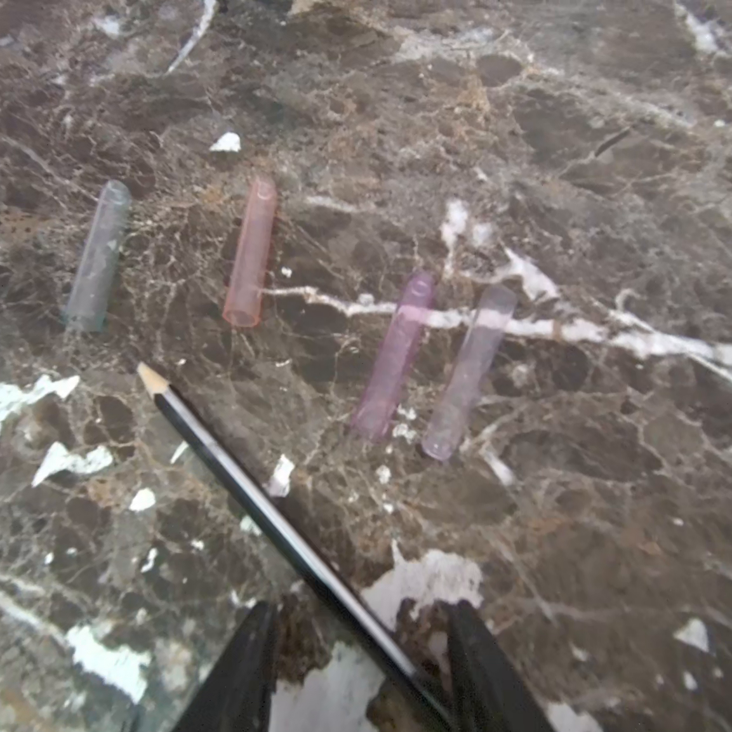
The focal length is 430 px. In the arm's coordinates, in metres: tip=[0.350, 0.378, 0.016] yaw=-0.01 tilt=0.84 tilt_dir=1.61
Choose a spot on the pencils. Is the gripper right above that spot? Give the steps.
Pencils: pixel (279, 522)
Spot straight below the gripper: (359, 623)
Error right in the image ≈ -0.020 m
Error up in the image ≈ 0.021 m
Image right, in the arm's axes = (cos(yaw), sin(yaw)) = (cos(-0.01), sin(-0.01)) = (1.000, -0.010)
Image up, in the arm's axes = (-sin(yaw), cos(yaw)) = (0.010, 1.000)
Move = error right × image right + error up × image up = -0.020 × (1.000, -0.010) + 0.021 × (0.010, 1.000) = (-0.020, 0.021) m
Goal = tip + move = (0.350, 0.378) + (-0.020, 0.021) = (0.330, 0.399) m
Distance to move = √((-0.020)² + 0.021²) = 0.029 m
Lined up (within 0.02 m)? 0.029 ≥ 0.02, so no
